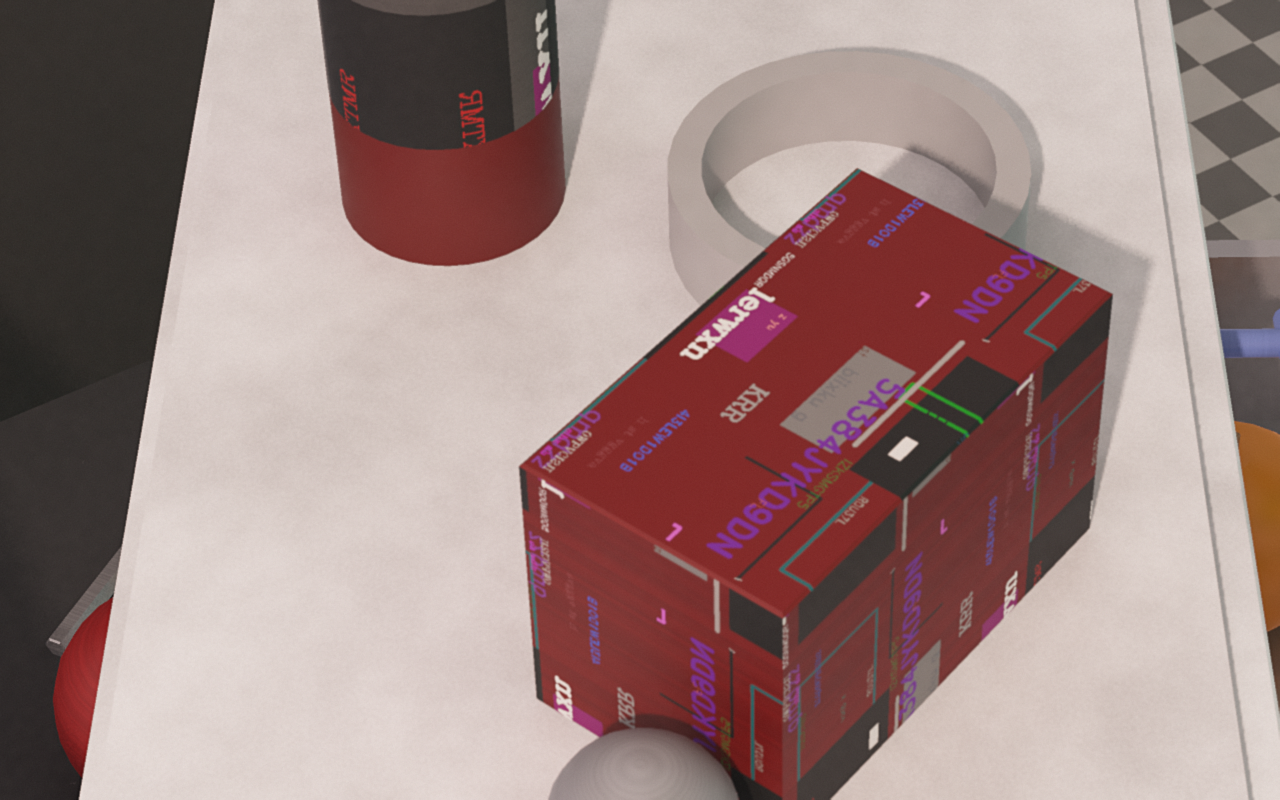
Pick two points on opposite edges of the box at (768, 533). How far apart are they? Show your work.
Actual span ≈ 14.7 cm
Edge pixels: (584, 727), (1035, 255)
Span in the image = √((1035 − 584)² + (727 − 255)²) = 653 px
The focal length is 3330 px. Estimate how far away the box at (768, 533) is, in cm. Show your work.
Depth = focal length × actual span ÷ span in the image = 3330 × 14.7 ÷ 653 = 75.0 cm
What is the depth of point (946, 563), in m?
0.735
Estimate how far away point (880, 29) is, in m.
0.936
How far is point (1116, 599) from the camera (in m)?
0.783
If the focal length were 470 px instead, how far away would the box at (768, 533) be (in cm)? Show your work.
Depth = focal length × actual span ÷ span in the image = 470 × 14.7 ÷ 653 = 10.6 cm
